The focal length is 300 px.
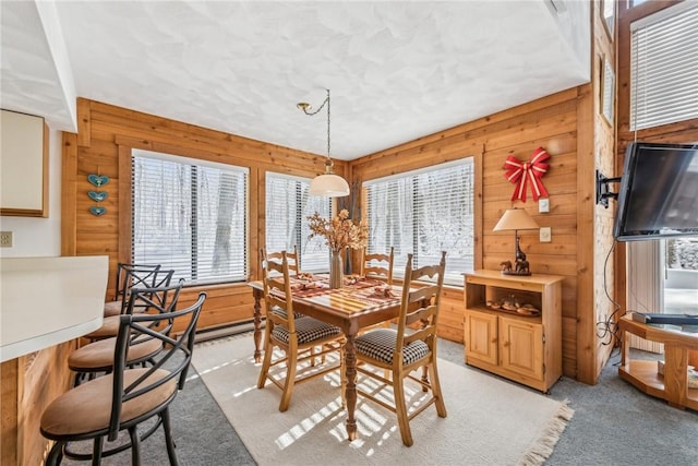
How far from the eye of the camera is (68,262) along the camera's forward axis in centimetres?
260

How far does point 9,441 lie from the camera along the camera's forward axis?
3.48ft

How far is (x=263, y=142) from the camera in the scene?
4.11 m

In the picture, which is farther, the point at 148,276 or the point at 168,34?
the point at 148,276

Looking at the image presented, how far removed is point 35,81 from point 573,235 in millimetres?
4139

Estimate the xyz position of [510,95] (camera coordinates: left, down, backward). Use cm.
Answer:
(-153, -130, -280)

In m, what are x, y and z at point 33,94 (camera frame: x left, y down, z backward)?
(2.17, -0.95, -2.04)

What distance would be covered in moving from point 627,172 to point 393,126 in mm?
2232

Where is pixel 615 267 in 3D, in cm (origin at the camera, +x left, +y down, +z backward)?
(-284, 37, -316)

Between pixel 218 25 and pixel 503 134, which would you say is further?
pixel 503 134

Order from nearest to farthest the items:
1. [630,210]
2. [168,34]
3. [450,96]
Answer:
[168,34]
[630,210]
[450,96]

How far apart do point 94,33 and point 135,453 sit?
8.12 ft

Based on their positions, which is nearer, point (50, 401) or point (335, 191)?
point (50, 401)

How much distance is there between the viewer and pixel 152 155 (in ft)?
10.8

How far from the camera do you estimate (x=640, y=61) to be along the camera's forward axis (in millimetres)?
3037

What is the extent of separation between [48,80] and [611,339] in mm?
5089

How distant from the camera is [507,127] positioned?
310 centimetres

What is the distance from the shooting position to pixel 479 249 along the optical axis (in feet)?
10.8

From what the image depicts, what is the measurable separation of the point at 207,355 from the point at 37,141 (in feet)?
7.73

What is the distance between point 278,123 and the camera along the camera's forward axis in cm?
348

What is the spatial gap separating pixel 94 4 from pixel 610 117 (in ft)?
14.0

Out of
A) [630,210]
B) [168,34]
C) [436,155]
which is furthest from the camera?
[436,155]

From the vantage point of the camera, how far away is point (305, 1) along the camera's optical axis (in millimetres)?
1702
